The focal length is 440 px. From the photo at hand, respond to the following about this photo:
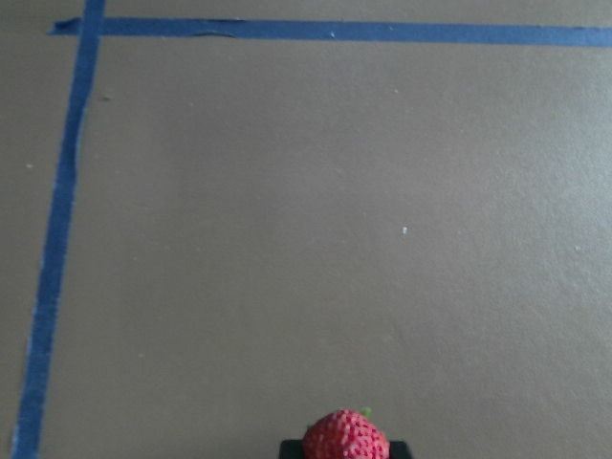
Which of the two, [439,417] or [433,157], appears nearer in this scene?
[439,417]

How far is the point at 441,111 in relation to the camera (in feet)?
0.653

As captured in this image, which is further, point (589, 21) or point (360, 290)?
point (589, 21)

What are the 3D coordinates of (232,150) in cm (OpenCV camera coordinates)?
(-3.3, -3.4, 19.4)

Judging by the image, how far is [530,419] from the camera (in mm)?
169

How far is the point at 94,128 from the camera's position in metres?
0.197

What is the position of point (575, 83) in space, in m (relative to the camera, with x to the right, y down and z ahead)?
(0.123, -0.066, 0.202)

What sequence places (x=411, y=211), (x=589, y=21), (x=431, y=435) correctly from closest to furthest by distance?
1. (x=431, y=435)
2. (x=411, y=211)
3. (x=589, y=21)

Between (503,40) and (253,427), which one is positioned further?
(503,40)

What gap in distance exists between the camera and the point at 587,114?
19.9 cm

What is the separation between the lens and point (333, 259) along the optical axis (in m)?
0.183

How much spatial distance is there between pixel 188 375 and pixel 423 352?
9.2cm

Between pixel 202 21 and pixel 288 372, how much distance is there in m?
0.164

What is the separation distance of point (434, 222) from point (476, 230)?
0.018 meters

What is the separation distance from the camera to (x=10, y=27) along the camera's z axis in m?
0.209

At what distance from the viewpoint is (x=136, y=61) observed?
0.204m

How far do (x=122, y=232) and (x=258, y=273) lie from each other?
6.0 cm

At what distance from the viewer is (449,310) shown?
0.178 metres

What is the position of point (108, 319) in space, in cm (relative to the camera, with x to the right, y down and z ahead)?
(-8.0, 3.7, 17.7)

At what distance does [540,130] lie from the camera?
0.646ft

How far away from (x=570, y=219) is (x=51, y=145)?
227 mm

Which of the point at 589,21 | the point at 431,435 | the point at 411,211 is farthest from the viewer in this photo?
the point at 589,21

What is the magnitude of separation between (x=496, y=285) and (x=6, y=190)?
0.211 m
